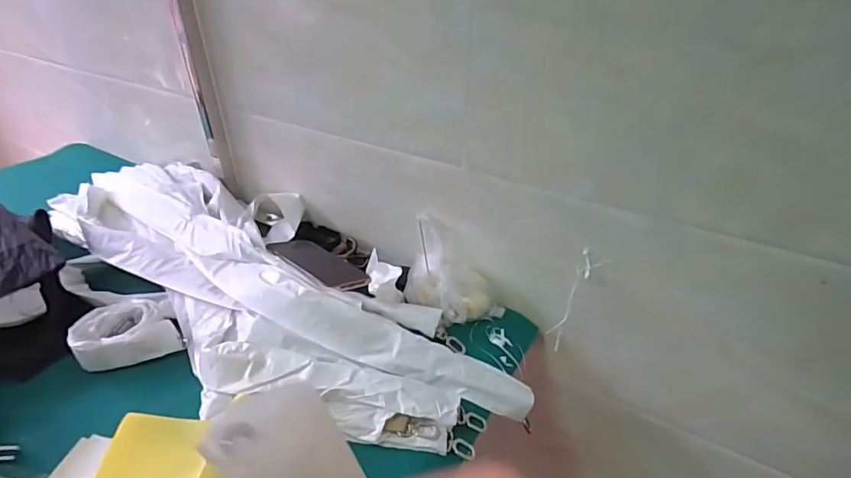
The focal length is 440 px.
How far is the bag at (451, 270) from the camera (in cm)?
60.7
